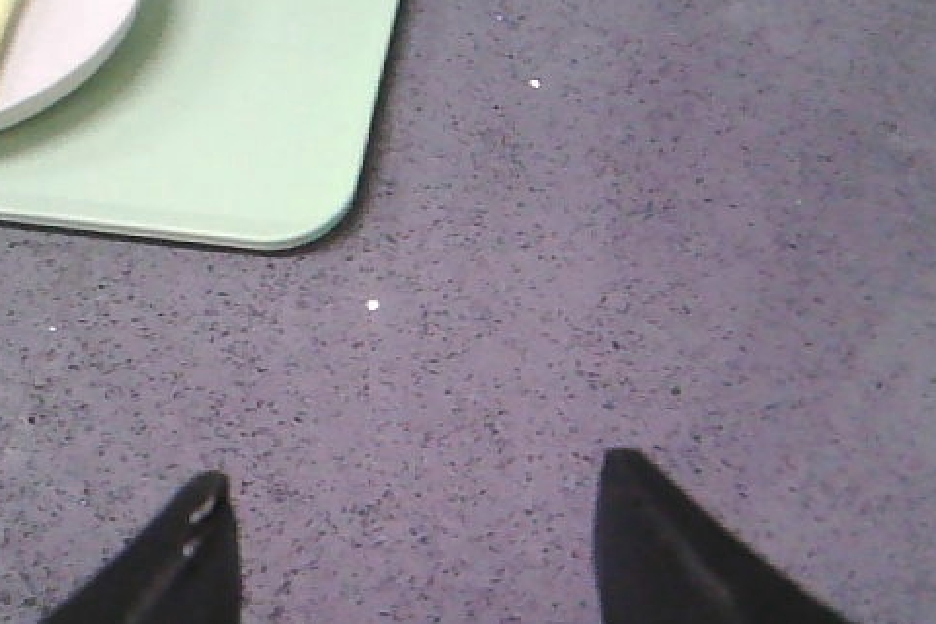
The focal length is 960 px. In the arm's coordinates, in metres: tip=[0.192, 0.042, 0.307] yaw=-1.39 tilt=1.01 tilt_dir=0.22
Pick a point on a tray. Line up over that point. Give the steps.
Tray: pixel (219, 131)
Going straight down, the gripper lands: below the image
Gap right in the image ≈ -0.101 m
Gap up in the image ≈ 0.266 m
Image right, in the arm's axes = (cos(yaw), sin(yaw)) = (cos(-1.39), sin(-1.39)) = (0.180, -0.984)
Image up, in the arm's axes = (-sin(yaw), cos(yaw)) = (0.984, 0.180)
Move = gap right × image right + gap up × image up = -0.101 × (0.180, -0.984) + 0.266 × (0.984, 0.180) = (0.244, 0.147) m
Goal = tip + move = (0.192, 0.042) + (0.244, 0.147) = (0.436, 0.189) m
Length of the move = √(0.244² + 0.147²) = 0.285 m
Lined up to begin with (within 0.02 m)? 0.285 ≥ 0.02, so no
